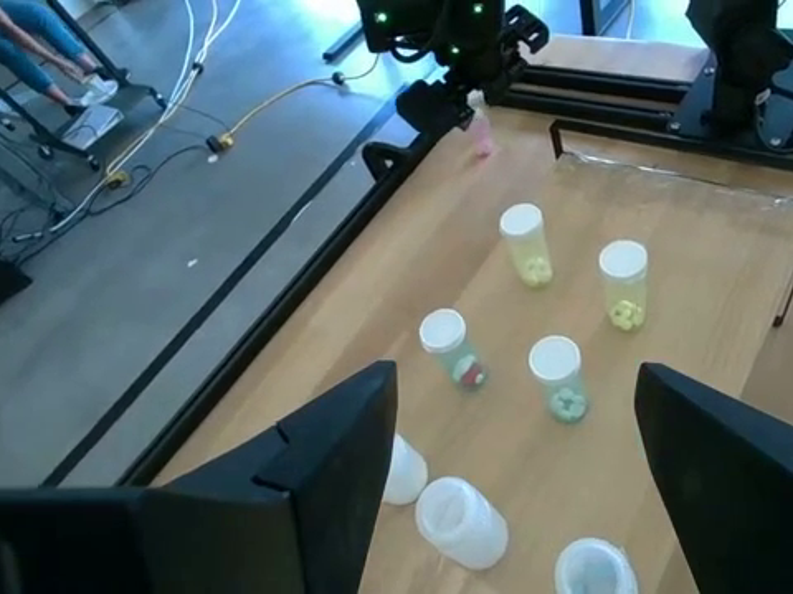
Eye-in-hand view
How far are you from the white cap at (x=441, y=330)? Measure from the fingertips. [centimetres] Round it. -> I estimate 20 centimetres.
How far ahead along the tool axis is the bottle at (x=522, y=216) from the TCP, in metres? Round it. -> Estimated 0.24 metres.
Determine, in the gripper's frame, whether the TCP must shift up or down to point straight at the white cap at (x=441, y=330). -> You'd move down.
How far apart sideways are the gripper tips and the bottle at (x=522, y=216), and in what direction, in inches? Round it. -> From here, 1 inch right.
